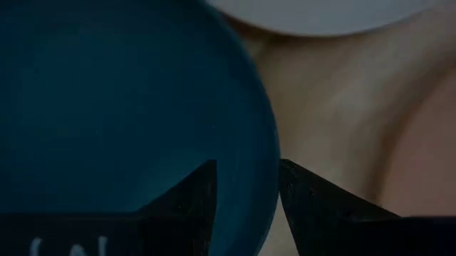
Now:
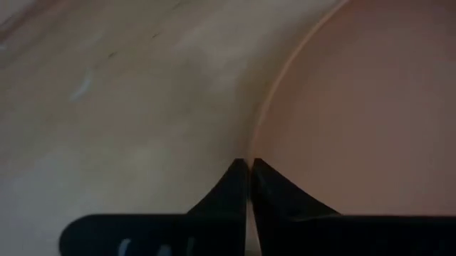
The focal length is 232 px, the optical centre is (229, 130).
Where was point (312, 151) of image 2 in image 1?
out of view
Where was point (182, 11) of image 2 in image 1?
[331, 75]
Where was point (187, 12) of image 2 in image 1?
[335, 75]
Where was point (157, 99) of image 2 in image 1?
[311, 151]
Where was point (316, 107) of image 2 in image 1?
out of view
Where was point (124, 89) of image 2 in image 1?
[284, 146]
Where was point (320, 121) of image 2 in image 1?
out of view
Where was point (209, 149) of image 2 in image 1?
[357, 190]
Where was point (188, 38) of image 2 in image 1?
[336, 96]
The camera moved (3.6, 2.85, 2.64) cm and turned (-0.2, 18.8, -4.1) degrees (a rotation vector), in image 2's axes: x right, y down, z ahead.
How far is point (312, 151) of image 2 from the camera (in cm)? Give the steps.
Match in image 1: out of view, so can't triangulate
Depth by eye ≈ 12.8 cm
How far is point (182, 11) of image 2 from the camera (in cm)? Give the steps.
Match in image 1: (331, 75)
Lens distortion: small
With the camera's turn undone = (331, 75) rotated by (0.2, -18.8, 4.1) degrees = (252, 83)
Disparity in y = 83 - 11 = 72 px
Pixels from centre = 83 - 130 = -47 px
Depth = (focal length × move down - pixels from centre × move ahead) / disparity = (232 × 2.85 - (-47) × 2.64) / 72 = (661.2 - (-124.08)) / 72 = 785.28 / 72 = 10.9 cm
